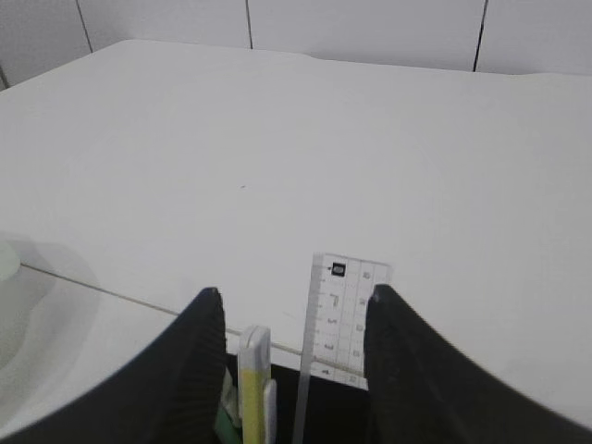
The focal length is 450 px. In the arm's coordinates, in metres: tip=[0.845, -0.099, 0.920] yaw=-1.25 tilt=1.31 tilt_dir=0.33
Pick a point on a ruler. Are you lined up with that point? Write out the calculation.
Ruler: pixel (341, 319)
Going straight down, the gripper lands at: (301, 439)
Offset right in the image: about 0.017 m
Offset up in the image: about 0.025 m
Image right, in the arm's axes = (cos(yaw), sin(yaw)) = (cos(-1.25), sin(-1.25)) = (0.315, -0.949)
Image up, in the arm's axes = (-sin(yaw), cos(yaw)) = (0.949, 0.315)
Move = offset right * image right + offset up * image up = 0.017 * (0.315, -0.949) + 0.025 * (0.949, 0.315) = (0.029, -0.008) m
New position = tip + move = (0.845, -0.099) + (0.029, -0.008) = (0.874, -0.107) m
Length of the move = sqrt(0.029^2 + (-0.008)^2) = 0.030 m
Lined up (within 0.02 m)? 0.030 >= 0.02, so no
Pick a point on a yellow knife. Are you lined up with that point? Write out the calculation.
Yellow knife: pixel (252, 371)
Going straight down, the gripper lands at: (301, 439)
Offset right in the image: about -0.016 m
Offset up in the image: about 0.013 m
Image right, in the arm's axes = (cos(yaw), sin(yaw)) = (cos(-1.25), sin(-1.25)) = (0.315, -0.949)
Image up, in the arm's axes = (-sin(yaw), cos(yaw)) = (0.949, 0.315)
Move = offset right * image right + offset up * image up = -0.016 * (0.315, -0.949) + 0.013 * (0.949, 0.315) = (0.007, 0.019) m
New position = tip + move = (0.845, -0.099) + (0.007, 0.019) = (0.852, -0.080) m
Length of the move = sqrt(0.007^2 + 0.019^2) = 0.02025 m
Lined up (within 0.02 m)? 0.02025 >= 0.02, so no
